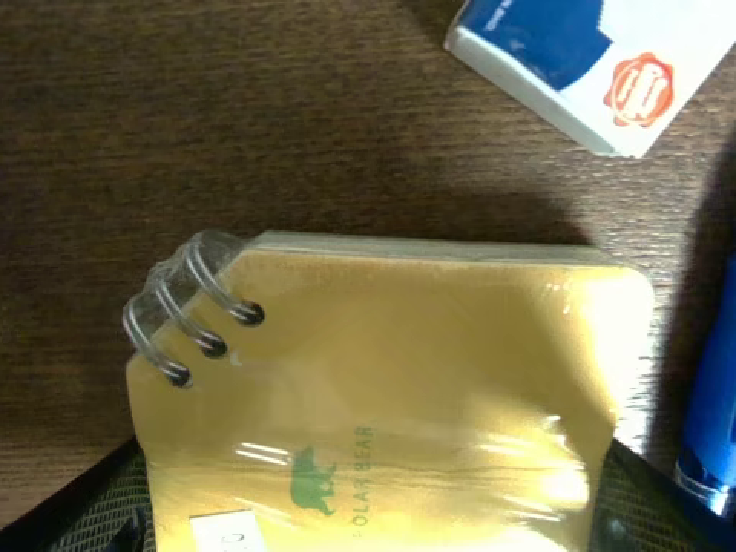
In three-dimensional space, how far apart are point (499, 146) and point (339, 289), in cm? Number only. 3.6
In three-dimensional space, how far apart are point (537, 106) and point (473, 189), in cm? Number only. 1.6
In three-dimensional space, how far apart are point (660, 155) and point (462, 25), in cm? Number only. 4.1
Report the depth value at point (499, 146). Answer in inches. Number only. 3.2
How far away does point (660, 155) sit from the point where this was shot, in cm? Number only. 8.0
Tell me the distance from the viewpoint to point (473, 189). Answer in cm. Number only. 8.2
